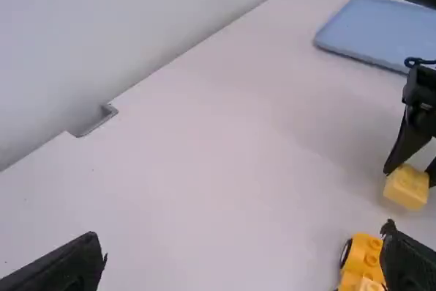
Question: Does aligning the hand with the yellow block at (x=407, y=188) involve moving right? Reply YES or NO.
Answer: YES

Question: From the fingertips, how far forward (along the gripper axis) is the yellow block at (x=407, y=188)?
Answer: Approximately 15.6cm

